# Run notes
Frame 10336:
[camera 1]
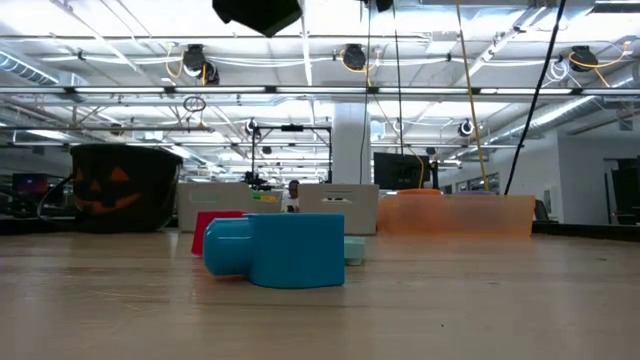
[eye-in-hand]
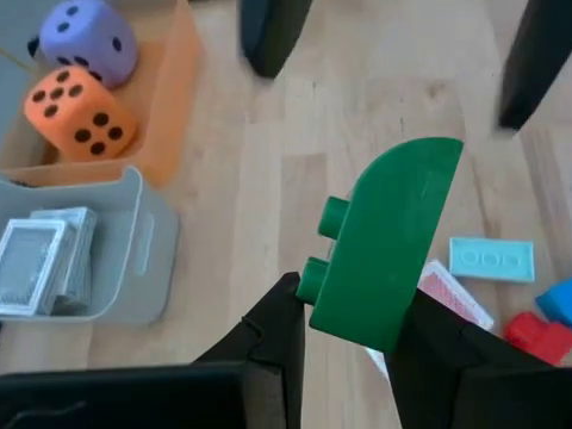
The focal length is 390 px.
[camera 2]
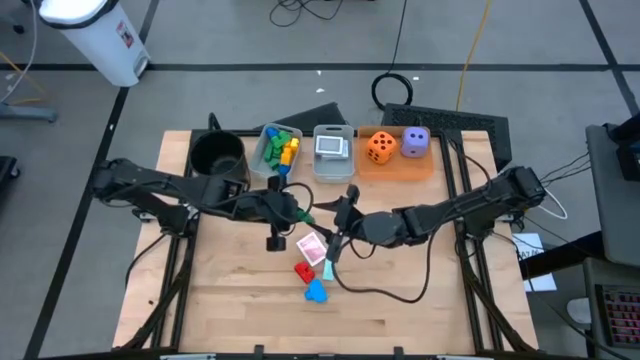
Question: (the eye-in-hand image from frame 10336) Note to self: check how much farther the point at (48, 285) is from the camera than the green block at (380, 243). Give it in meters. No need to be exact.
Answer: approx. 0.27 m

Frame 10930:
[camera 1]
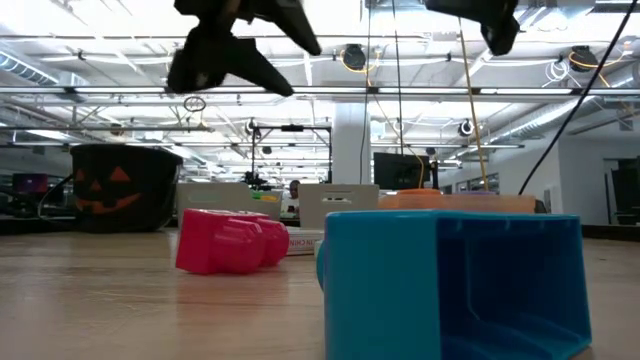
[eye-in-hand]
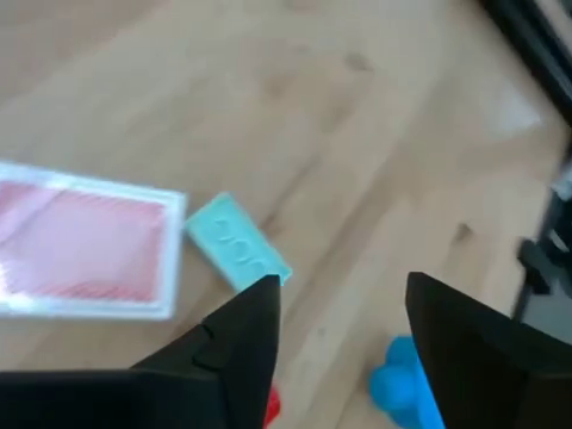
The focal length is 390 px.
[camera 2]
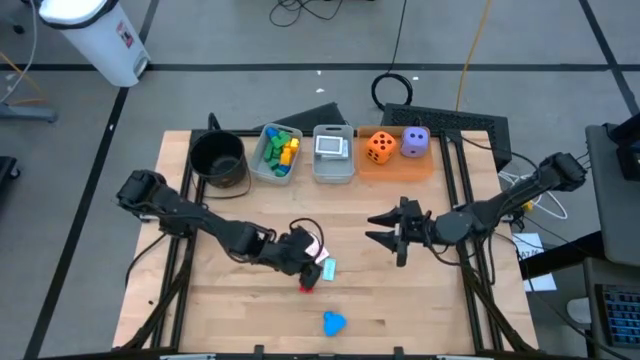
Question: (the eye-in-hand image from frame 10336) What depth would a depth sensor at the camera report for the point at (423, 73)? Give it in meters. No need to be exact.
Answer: approx. 0.41 m

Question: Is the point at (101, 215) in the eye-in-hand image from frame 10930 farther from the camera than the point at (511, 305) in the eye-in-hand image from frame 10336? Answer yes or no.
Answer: no

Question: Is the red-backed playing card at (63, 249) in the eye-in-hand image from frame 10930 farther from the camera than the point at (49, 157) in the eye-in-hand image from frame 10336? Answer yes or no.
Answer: no

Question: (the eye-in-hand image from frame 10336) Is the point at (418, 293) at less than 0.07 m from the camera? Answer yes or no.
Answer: no

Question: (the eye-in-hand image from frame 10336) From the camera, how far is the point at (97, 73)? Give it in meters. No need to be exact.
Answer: approx. 0.49 m

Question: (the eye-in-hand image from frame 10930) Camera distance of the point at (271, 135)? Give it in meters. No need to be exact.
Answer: approx. 0.27 m

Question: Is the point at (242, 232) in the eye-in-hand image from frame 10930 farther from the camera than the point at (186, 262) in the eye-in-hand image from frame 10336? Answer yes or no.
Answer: no

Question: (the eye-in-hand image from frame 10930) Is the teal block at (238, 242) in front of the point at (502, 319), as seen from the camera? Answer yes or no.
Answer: no

